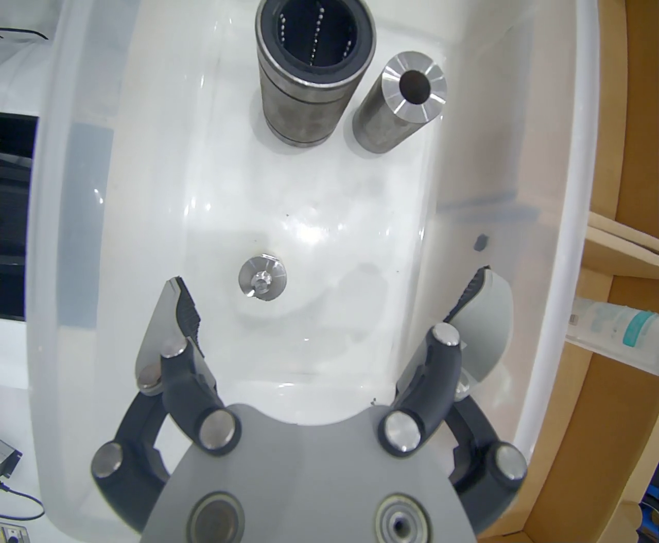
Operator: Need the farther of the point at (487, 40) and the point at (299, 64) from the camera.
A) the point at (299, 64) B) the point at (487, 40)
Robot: B)
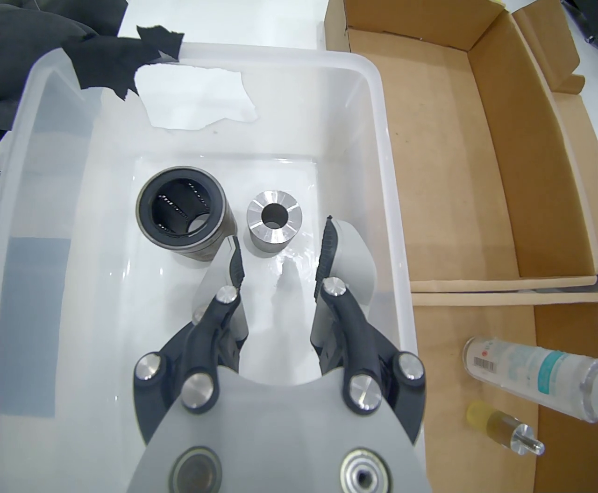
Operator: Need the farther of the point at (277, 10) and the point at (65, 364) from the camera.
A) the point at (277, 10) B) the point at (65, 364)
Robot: A)
